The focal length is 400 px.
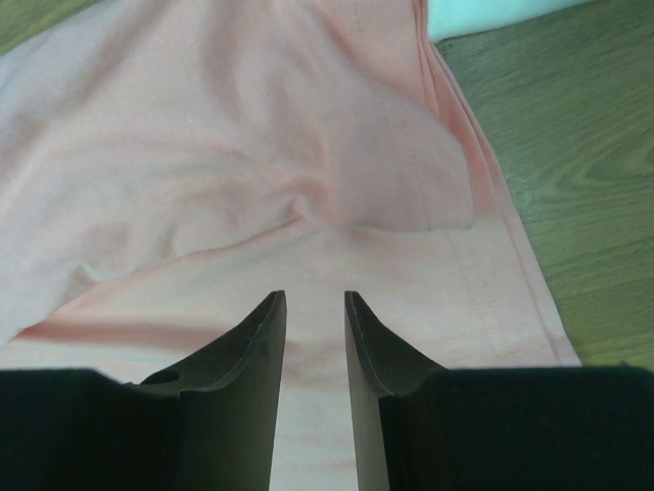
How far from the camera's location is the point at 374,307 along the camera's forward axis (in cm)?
20.7

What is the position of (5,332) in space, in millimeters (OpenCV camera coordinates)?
(-194, 51, 237)

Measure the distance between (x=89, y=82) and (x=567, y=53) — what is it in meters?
0.197

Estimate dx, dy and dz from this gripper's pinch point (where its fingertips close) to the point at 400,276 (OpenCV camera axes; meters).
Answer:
(0.041, -0.005, 0.049)

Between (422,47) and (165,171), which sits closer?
(422,47)

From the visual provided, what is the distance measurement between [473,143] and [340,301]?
0.099 meters

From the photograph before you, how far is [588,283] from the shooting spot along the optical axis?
0.187 meters

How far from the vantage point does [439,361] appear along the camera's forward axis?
0.217 m

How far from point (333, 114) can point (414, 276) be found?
86 millimetres

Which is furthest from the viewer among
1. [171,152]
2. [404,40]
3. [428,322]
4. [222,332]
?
[222,332]

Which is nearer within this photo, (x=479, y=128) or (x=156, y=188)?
(x=479, y=128)

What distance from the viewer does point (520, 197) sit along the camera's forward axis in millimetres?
174

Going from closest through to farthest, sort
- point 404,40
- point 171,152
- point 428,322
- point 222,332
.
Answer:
point 404,40 < point 171,152 < point 428,322 < point 222,332

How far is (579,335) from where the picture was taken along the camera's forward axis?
19.9 centimetres

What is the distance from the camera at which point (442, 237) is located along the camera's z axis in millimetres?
187

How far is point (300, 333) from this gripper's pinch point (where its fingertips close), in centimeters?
7.7

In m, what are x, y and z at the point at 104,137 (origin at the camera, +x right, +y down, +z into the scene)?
(-0.105, -0.051, 0.185)

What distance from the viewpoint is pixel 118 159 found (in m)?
0.189

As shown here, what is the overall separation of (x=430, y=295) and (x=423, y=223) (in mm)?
42

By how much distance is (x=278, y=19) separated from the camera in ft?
0.512

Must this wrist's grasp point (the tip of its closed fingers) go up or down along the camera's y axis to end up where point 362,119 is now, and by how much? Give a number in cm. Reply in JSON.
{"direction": "up", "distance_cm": 7.3}

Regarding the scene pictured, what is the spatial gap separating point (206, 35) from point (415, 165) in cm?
10.1

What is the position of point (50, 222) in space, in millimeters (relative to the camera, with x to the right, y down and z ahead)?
(-144, -13, 204)

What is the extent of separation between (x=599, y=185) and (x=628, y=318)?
0.237 feet

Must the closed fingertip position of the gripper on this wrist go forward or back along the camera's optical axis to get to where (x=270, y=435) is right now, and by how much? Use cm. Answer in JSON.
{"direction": "back", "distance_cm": 4.1}

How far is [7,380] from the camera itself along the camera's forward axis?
0.112ft

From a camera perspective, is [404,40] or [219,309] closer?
[404,40]
